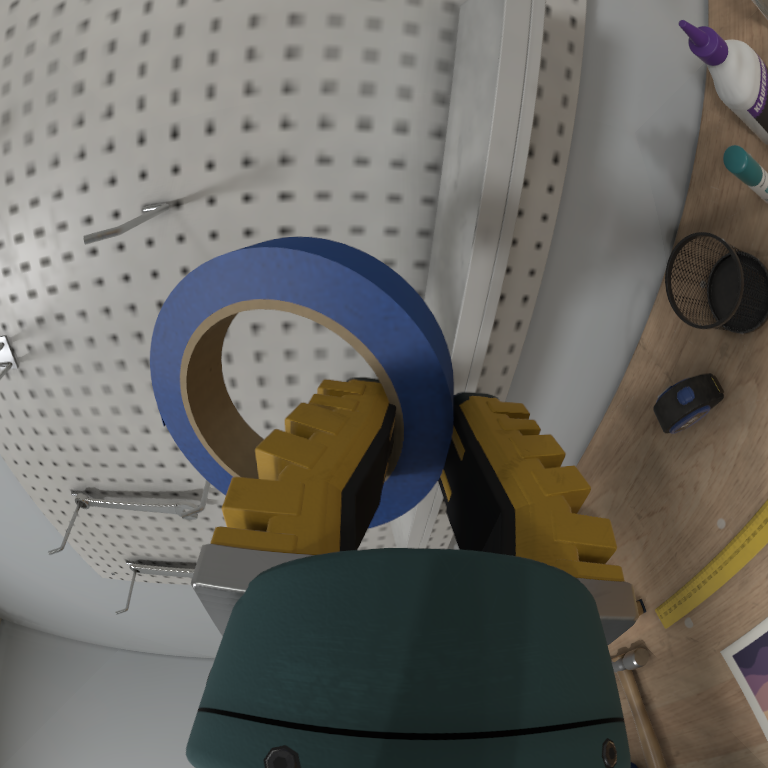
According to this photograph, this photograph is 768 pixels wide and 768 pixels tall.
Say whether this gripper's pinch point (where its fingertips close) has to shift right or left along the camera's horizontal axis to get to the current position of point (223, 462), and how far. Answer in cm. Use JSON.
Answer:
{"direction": "left", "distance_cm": 7.6}

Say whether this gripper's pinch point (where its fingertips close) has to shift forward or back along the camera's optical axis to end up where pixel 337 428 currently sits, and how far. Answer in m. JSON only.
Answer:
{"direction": "back", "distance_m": 0.026}

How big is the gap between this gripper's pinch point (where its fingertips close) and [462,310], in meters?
0.099

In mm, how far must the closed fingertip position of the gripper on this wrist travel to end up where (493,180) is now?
126

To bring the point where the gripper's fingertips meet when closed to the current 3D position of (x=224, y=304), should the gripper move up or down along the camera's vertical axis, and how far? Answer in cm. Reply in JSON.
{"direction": "up", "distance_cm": 4.3}

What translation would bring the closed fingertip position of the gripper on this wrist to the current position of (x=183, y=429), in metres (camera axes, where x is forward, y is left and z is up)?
(0.015, 0.090, 0.002)

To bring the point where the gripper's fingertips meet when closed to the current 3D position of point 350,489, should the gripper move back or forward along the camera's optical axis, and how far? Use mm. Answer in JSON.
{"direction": "back", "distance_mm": 39}

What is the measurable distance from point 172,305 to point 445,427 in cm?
9.5

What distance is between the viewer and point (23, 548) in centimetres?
42.9

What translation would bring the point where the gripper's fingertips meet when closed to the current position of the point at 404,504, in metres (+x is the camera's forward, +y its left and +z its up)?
(0.012, 0.004, -0.024)

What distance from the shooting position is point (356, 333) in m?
0.100

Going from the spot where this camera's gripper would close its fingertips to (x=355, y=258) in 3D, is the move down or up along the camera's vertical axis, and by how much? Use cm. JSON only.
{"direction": "up", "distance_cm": 5.5}

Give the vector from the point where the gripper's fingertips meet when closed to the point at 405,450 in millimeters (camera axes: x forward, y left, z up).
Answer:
(0, 4, -2)

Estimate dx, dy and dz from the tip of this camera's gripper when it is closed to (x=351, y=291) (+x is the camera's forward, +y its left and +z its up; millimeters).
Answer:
(-22, 20, 44)

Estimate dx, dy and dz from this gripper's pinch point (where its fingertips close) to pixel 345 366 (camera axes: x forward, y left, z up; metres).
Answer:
(0.198, 0.044, 0.034)

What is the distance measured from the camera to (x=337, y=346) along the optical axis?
0.987 ft

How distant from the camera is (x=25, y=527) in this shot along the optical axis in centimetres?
39.5

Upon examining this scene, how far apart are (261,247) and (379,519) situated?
0.102 meters

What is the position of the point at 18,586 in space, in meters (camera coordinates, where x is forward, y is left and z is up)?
(0.522, 0.956, -0.530)

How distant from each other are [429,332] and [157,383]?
0.332ft
